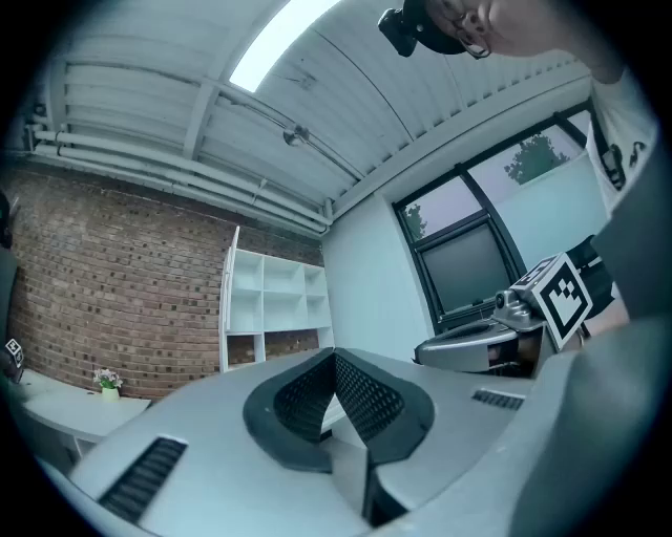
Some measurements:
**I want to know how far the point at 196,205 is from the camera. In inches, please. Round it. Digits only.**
50

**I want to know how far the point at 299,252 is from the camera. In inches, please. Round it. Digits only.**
81

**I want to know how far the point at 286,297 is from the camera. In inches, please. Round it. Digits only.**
59

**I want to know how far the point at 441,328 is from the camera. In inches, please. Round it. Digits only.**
52

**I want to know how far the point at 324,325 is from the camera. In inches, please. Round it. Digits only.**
61

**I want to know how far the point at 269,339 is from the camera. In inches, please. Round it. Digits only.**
55

